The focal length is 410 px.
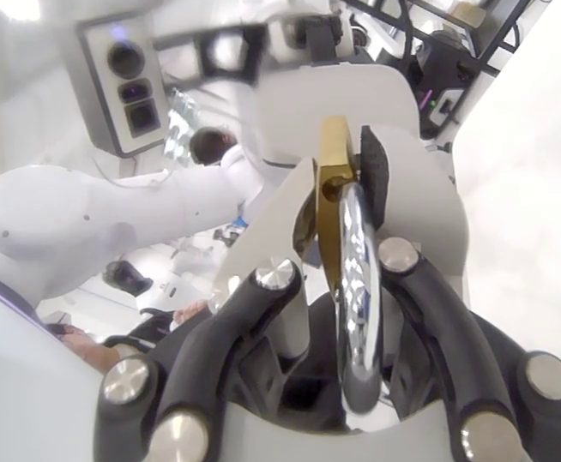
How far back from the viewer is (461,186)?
0.442 metres

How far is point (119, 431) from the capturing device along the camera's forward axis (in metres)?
0.077

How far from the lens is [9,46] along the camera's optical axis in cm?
365.1

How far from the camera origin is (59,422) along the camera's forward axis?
32.7 centimetres

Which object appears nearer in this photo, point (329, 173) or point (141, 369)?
point (141, 369)

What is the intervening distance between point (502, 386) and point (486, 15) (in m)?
1.378

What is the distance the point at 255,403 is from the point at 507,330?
0.273 metres

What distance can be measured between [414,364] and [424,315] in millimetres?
10

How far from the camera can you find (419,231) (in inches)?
3.55

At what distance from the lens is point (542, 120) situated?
32.1 centimetres

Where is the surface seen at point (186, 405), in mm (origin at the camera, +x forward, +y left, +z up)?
(69, 14, -26)

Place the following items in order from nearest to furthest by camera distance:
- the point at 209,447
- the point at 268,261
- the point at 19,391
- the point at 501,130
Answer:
the point at 209,447 < the point at 268,261 < the point at 19,391 < the point at 501,130

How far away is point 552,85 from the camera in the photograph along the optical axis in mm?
323

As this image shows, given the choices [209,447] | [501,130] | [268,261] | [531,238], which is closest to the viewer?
[209,447]

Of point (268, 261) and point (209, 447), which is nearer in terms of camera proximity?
point (209, 447)

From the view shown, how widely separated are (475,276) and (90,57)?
330mm

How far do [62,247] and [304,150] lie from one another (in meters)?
0.370

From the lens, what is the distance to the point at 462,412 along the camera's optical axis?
2.47 inches

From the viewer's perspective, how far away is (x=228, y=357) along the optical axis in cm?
7.5

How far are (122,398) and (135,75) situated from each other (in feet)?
0.565

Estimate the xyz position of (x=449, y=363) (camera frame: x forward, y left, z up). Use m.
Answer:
(0.069, -0.028, -0.023)

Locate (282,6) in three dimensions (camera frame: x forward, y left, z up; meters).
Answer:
(0.260, 0.001, 0.148)

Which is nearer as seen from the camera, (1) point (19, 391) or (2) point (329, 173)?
(2) point (329, 173)
